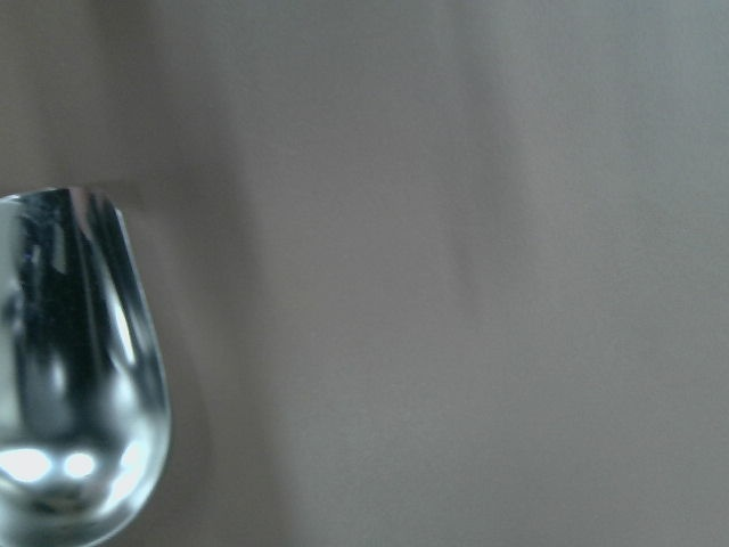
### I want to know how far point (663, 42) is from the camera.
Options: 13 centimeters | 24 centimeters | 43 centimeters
24 centimeters

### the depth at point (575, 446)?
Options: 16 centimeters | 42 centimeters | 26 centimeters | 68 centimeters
26 centimeters

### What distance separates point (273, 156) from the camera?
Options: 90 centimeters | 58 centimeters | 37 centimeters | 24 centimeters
24 centimeters

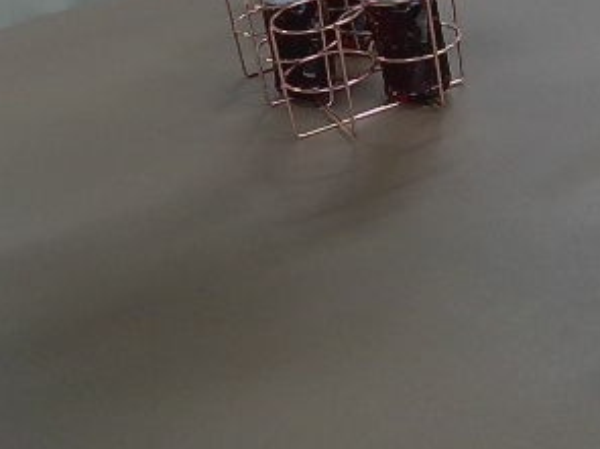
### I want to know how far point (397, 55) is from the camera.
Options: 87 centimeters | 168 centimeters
87 centimeters

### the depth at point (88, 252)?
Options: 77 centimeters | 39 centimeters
77 centimeters

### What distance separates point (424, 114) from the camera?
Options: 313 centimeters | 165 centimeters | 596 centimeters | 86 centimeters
86 centimeters

